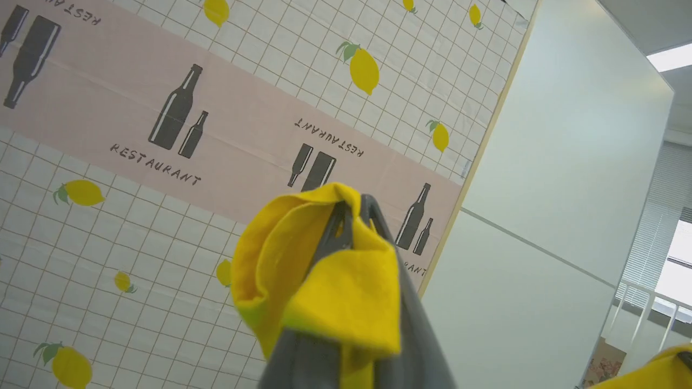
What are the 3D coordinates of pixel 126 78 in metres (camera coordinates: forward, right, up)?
(0.508, -0.434, 0.212)

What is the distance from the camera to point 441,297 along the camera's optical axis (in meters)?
0.87

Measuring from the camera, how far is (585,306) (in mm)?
1018

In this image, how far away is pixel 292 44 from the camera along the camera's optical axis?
57.8 centimetres

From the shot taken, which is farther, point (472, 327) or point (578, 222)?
point (578, 222)

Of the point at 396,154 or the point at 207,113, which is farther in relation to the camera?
the point at 396,154

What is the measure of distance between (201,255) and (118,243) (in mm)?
161

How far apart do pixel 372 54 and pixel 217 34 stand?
0.34m

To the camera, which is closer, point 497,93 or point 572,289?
point 497,93

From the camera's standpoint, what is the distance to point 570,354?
3.298ft

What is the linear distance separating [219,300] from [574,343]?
4.383 ft

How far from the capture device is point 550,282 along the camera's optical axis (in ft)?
3.19

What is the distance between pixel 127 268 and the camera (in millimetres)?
519

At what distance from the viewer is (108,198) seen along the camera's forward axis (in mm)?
508

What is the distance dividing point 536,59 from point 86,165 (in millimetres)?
1267

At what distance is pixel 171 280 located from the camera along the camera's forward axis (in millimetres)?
539

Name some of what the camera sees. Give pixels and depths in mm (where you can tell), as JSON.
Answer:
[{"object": "lemon-and-bottle wall covering", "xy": [162, 134], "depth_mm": 527}, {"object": "garment", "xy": [330, 292]}]

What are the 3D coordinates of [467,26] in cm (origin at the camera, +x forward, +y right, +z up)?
(68.5, 32.5, 42.0)
